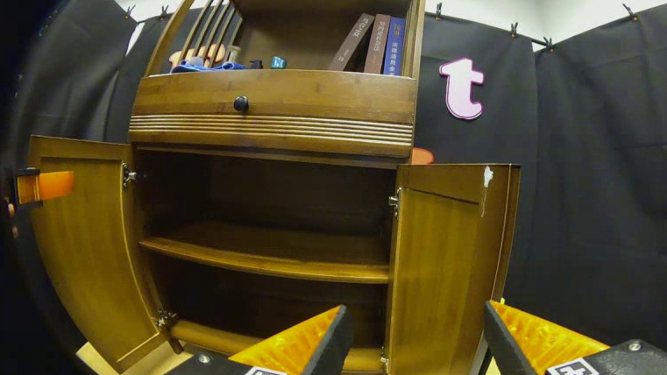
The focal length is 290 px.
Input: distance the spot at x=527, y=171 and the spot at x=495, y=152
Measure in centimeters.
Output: Roughly 18.0 centimeters.
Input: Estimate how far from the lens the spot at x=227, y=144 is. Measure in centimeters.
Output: Roughly 47.0 centimeters.
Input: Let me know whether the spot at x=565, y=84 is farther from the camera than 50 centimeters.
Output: Yes.
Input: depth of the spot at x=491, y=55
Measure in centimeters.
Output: Roughly 102.7 centimeters.
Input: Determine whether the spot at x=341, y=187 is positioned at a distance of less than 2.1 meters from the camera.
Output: Yes.
